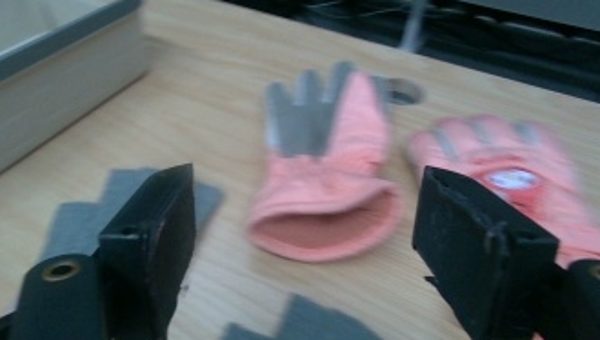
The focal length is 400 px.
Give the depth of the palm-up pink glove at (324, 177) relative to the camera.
0.260m
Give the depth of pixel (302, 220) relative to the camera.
0.256m
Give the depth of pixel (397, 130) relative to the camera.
0.377m
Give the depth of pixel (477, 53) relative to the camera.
1.705m
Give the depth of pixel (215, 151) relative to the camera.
0.340m
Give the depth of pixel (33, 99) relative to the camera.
0.301m
